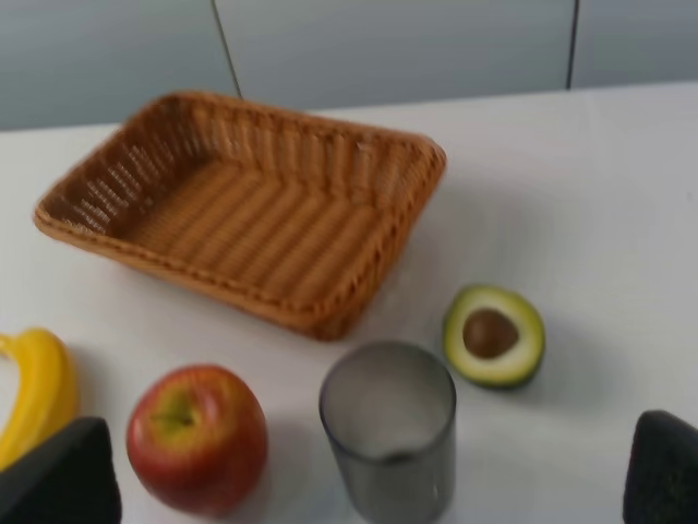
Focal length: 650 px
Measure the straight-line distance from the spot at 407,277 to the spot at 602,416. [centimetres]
Straight line: 17.3 centimetres.
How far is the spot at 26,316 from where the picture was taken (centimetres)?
Approximately 53.6 centimetres.
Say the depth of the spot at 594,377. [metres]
The depth is 0.433 metres.
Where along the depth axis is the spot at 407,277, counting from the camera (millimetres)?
514 millimetres from the camera.
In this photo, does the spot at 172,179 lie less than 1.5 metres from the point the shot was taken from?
yes
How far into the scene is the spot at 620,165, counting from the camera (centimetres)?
I'd estimate 57.1 centimetres.
